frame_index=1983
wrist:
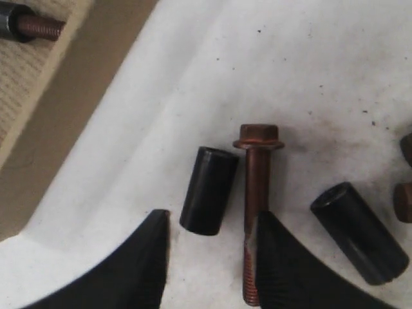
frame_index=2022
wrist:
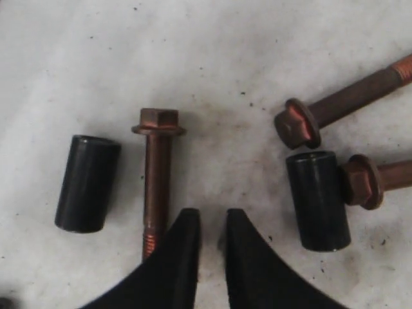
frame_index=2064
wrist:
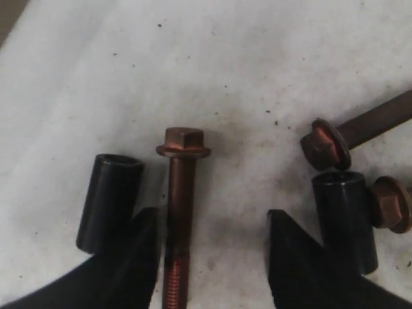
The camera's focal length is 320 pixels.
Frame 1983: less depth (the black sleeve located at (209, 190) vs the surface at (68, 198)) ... The black sleeve located at (209, 190).
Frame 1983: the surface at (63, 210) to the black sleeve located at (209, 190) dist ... 8.3 cm.
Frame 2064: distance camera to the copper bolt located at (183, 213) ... 11.4 cm.
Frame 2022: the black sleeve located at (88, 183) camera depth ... 11.4 cm.
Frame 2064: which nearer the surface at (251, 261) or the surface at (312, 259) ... The surface at (312, 259).
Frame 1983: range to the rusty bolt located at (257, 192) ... 12.5 cm.
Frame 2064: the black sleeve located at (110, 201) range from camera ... 11.1 cm.
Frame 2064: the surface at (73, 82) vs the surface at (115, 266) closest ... The surface at (115, 266).
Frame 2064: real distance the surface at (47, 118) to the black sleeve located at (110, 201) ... 4.2 cm.
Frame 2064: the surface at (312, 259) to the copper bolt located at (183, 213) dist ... 4.8 cm.
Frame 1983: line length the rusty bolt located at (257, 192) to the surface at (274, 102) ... 3.8 cm.
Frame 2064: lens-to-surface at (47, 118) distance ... 12.3 cm.
